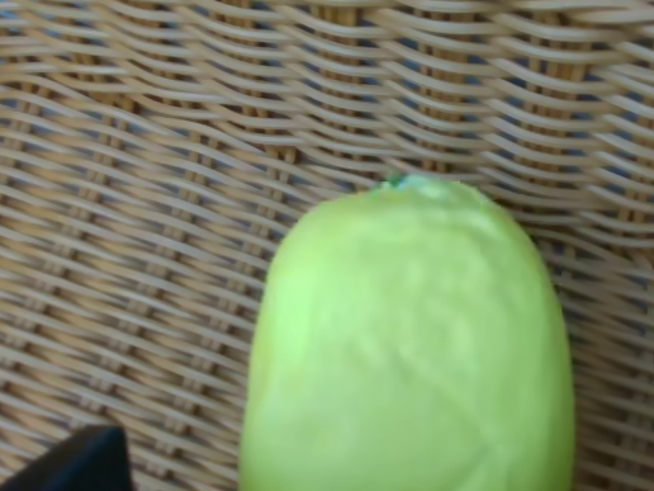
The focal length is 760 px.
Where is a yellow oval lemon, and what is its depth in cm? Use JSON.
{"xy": [410, 391], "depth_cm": 12.5}
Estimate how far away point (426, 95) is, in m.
0.169
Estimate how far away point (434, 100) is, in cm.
16.9
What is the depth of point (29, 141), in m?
0.204
